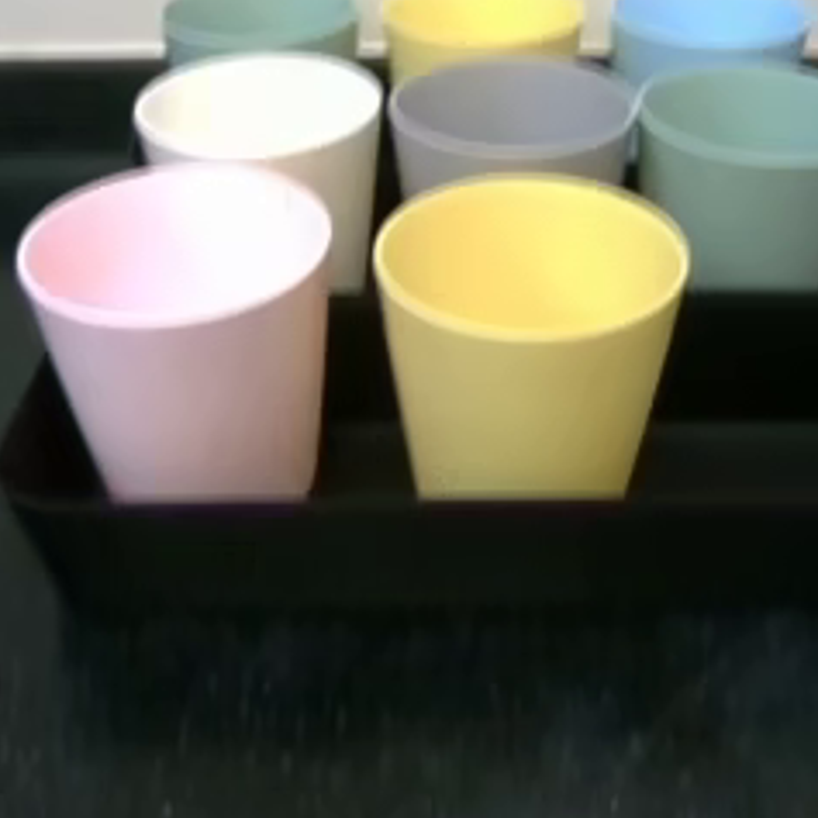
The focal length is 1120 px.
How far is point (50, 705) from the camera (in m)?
0.265
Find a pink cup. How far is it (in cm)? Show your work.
Location: (181, 329)
Edge pixels: (43, 334), (326, 334)
Size in pixels = 326 - 43 = 283 px
Real size ≈ 6.5 cm
Depth = focal length × real size / size in pixels = 1120 × 6.5 / 283 = 25.7 cm
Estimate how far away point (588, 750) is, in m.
0.255
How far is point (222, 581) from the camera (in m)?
0.279
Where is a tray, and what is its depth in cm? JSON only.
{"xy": [522, 536], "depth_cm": 27.0}
